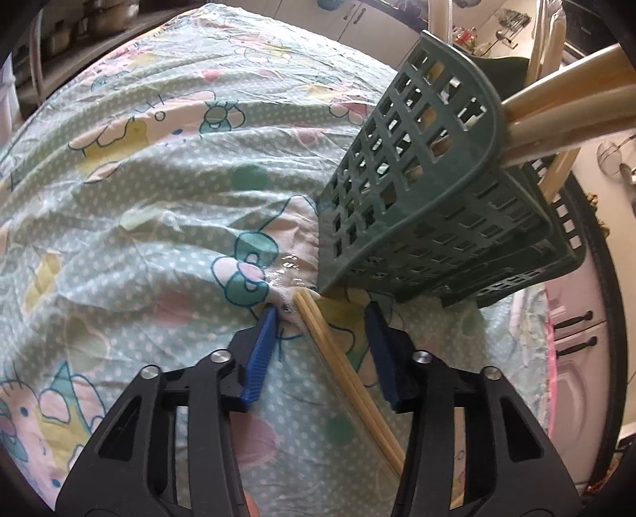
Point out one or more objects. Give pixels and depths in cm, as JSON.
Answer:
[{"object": "cartoon-print tablecloth", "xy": [139, 199], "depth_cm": 10.5}, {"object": "green perforated basket", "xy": [417, 207], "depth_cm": 6.8}]

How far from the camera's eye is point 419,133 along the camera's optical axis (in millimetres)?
69

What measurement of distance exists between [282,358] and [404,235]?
7.7cm

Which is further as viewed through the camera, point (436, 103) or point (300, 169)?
point (300, 169)

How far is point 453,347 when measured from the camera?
153 millimetres

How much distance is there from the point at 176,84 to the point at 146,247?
0.509ft

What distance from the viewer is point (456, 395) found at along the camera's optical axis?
6.1 centimetres

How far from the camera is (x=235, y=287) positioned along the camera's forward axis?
0.112m

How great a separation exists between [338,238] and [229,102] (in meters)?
0.141

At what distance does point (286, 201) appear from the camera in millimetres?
145

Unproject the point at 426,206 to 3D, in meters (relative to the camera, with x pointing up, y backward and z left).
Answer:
(0.013, -0.064, -0.031)

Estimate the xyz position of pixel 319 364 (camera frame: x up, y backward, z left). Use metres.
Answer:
(-0.055, -0.113, -0.001)

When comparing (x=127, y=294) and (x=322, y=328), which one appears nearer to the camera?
(x=127, y=294)

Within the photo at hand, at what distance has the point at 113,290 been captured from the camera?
84 millimetres

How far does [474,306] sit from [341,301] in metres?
0.141

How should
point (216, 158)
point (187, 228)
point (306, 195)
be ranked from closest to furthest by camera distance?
point (187, 228), point (216, 158), point (306, 195)

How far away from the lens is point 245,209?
0.432 feet

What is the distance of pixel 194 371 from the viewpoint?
0.224 ft
